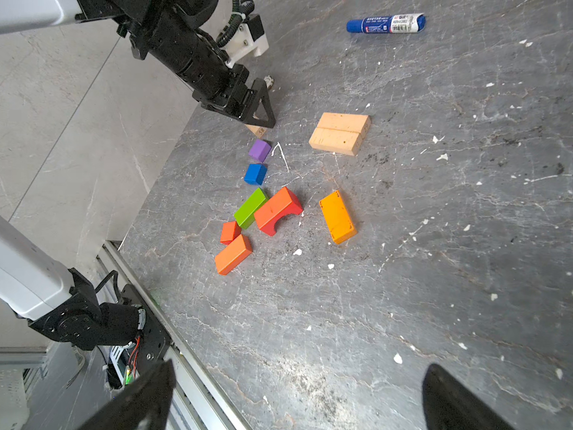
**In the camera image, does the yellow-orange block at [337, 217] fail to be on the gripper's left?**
yes

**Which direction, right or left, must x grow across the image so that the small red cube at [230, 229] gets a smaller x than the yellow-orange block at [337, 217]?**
right

